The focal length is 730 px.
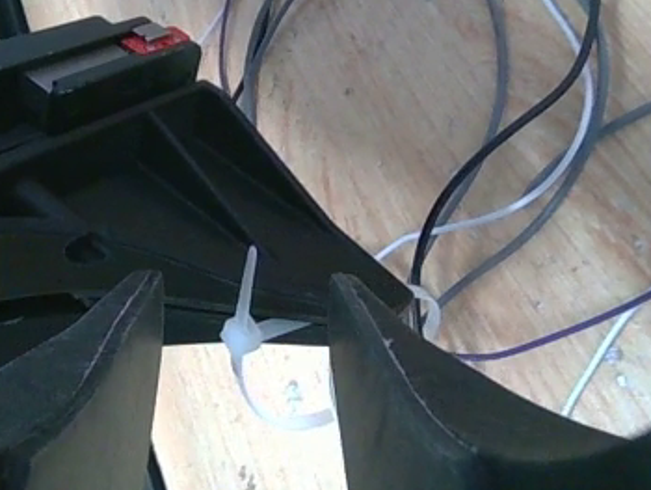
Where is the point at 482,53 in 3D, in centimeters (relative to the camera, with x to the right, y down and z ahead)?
(4.9, -6.1, 23.2)

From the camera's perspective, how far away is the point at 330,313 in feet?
0.532

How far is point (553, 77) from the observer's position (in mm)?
219

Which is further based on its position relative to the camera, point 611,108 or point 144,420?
point 611,108

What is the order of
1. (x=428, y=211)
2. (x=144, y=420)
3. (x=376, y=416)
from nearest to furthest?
(x=376, y=416)
(x=144, y=420)
(x=428, y=211)

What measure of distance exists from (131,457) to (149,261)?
0.048 meters

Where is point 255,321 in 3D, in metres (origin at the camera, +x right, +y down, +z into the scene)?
(-0.016, 0.017, 0.169)

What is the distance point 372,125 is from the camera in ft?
0.838

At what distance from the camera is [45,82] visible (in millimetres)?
154

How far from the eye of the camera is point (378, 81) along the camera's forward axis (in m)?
0.255

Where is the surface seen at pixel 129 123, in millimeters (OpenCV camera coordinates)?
(-47, -29, 170)

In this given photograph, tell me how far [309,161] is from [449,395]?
190 mm

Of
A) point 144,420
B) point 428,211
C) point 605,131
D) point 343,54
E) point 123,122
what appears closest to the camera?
point 144,420

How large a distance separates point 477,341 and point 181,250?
10.5cm

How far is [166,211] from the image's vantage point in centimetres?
17.1

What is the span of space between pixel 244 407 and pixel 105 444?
185 millimetres

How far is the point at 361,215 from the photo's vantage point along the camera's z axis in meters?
0.256

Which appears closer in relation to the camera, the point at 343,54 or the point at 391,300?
the point at 391,300

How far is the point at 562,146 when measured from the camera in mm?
216

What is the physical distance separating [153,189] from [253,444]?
135 millimetres

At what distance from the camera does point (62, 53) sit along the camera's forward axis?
16.2 cm

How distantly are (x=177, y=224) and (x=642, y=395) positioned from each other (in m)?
0.129
